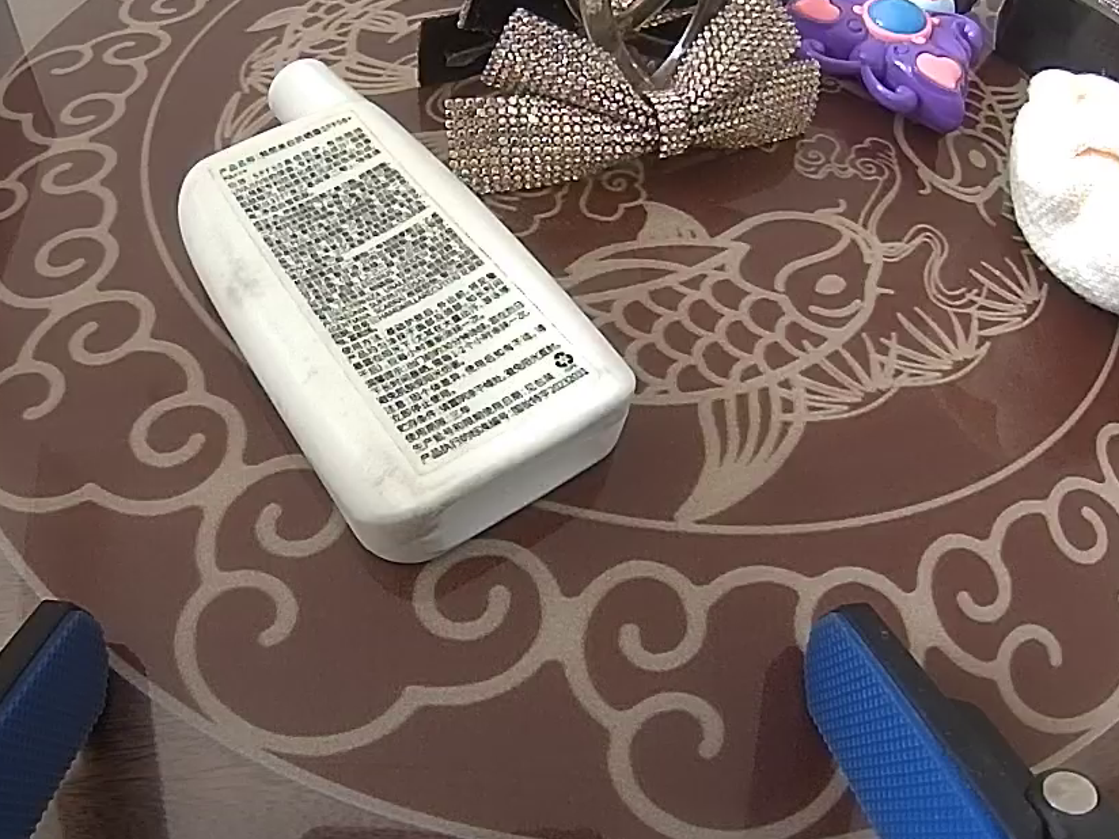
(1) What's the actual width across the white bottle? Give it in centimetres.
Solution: 4.8
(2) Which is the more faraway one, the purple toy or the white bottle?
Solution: purple toy
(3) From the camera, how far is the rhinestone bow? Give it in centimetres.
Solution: 15.9
